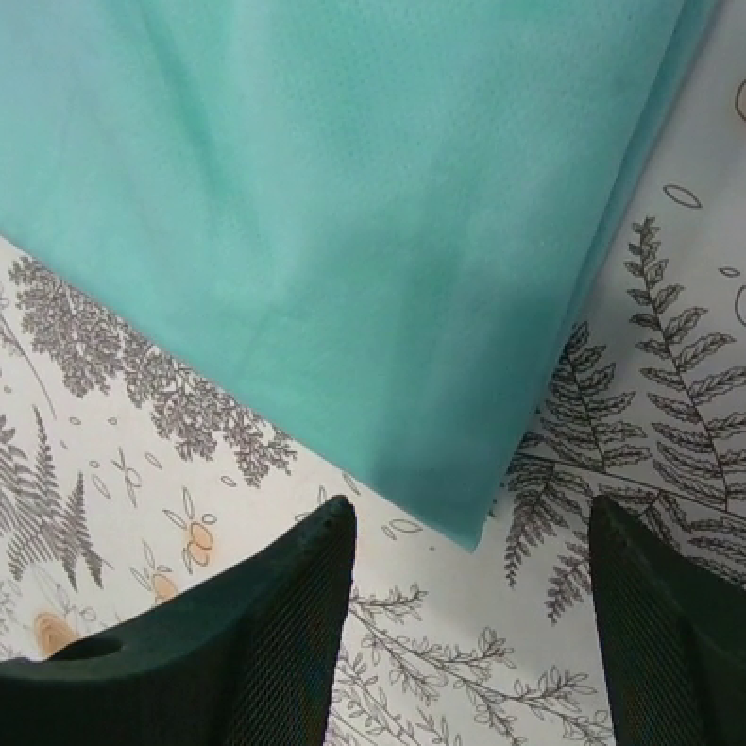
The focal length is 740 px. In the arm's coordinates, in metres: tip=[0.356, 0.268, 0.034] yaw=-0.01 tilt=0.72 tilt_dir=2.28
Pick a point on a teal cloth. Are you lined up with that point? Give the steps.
Teal cloth: pixel (344, 176)
Going straight down, the gripper lands at: (483, 500)
Gap right in the image ≈ -0.021 m
Gap up in the image ≈ 0.064 m
Image right, in the arm's axes = (cos(yaw), sin(yaw)) = (cos(-0.01), sin(-0.01)) = (1.000, -0.010)
Image up, in the arm's axes = (-sin(yaw), cos(yaw)) = (0.010, 1.000)
Move = gap right × image right + gap up × image up = -0.021 × (1.000, -0.010) + 0.064 × (0.010, 1.000) = (-0.020, 0.064) m
Target = tip + move = (0.356, 0.268) + (-0.020, 0.064) = (0.336, 0.332) m
Length of the move = √((-0.020)² + 0.064²) = 0.067 m
Lined up (within 0.02 m)? 0.067 ≥ 0.02, so no
